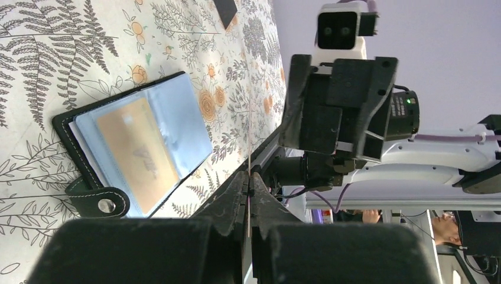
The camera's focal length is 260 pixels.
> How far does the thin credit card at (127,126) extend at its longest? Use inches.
~3.4in
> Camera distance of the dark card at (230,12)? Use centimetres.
~43.4cm
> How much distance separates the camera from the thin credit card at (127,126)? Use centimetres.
~20.1cm
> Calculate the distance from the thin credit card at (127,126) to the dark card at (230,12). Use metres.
~0.322m
